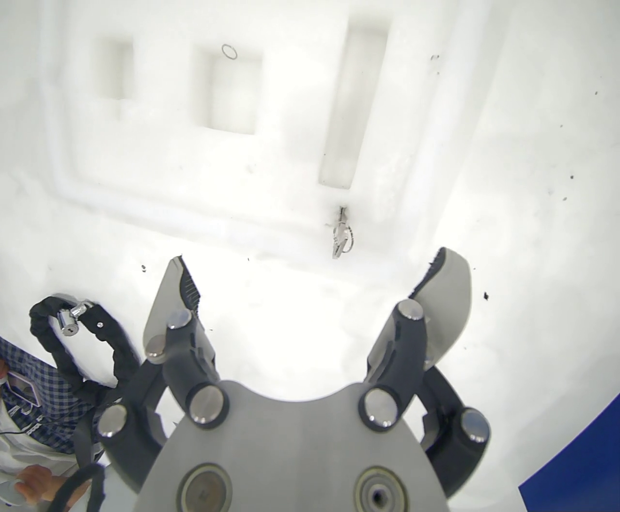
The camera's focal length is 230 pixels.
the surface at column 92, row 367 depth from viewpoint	36.6 centimetres.
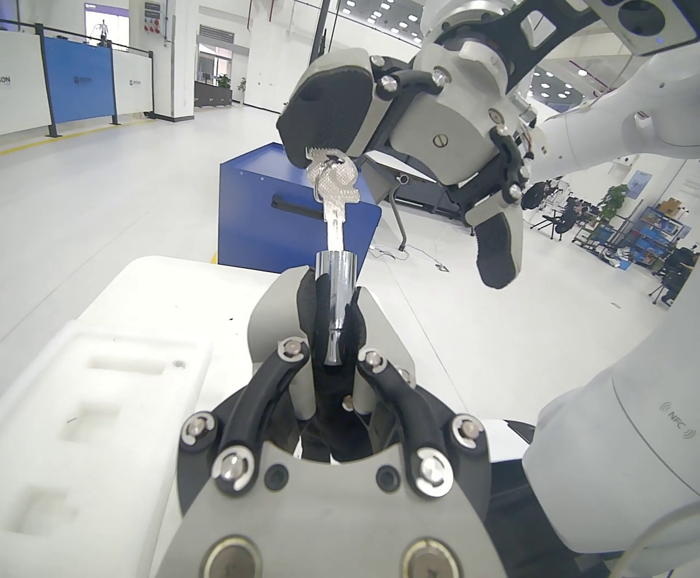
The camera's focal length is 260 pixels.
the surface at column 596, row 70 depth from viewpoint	453.5 centimetres.
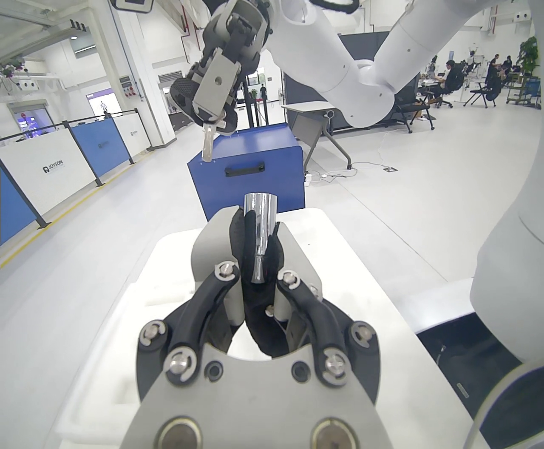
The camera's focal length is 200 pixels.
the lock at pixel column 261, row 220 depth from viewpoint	11.3 centimetres.
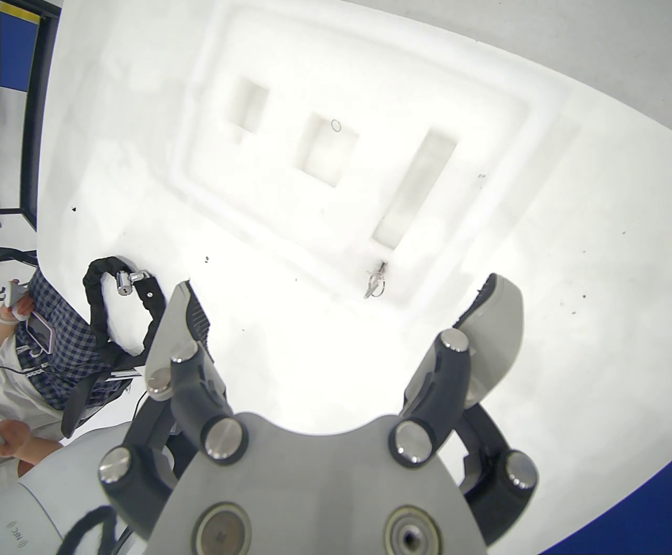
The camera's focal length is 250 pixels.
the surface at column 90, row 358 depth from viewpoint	61.6 centimetres.
